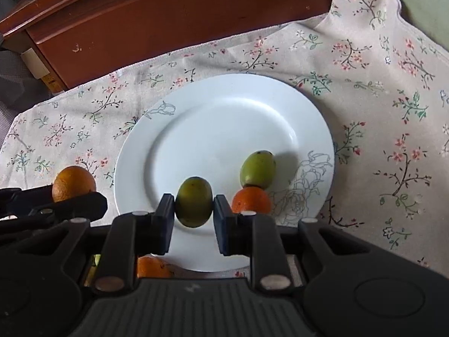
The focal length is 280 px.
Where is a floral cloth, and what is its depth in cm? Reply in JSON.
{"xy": [413, 123], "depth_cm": 20.8}
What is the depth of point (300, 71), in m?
0.294
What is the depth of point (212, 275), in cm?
19.4
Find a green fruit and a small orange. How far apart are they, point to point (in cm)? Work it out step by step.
Green fruit: at (194, 195), depth ~ 13.5 cm
Small orange: at (253, 198), depth ~ 19.4 cm
Difference in the image plane ~ 4.5 cm
Depth difference = 19.4 - 13.5 = 5.9 cm
Straight-line distance = sqrt(difference in the image plane**2 + depth difference**2) = sqrt(4.5**2 + 5.9**2) = 7.4 cm
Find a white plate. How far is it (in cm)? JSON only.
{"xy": [203, 130], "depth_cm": 28.2}
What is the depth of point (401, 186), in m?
0.182
